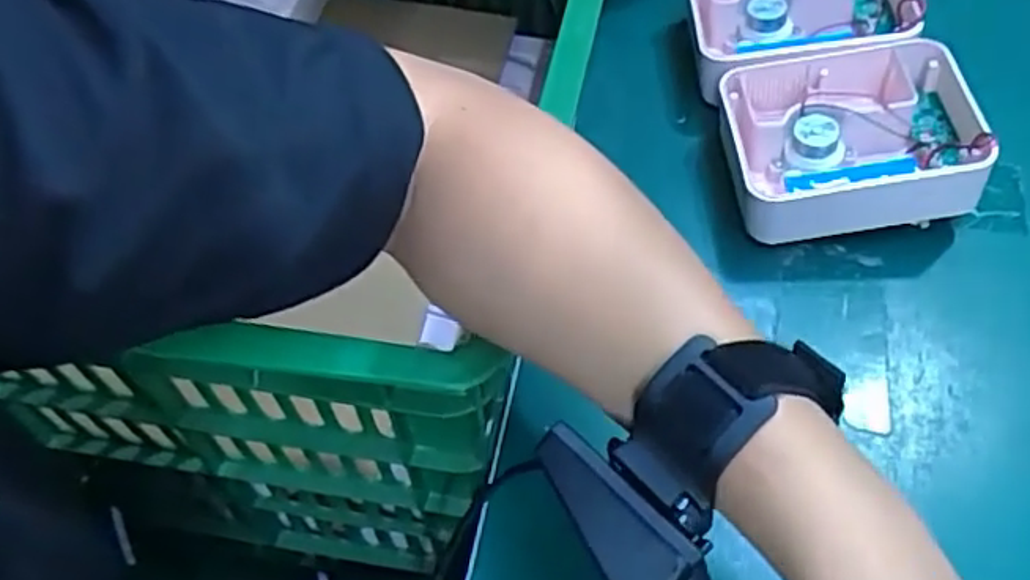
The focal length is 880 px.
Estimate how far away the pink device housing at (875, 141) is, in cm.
48.1
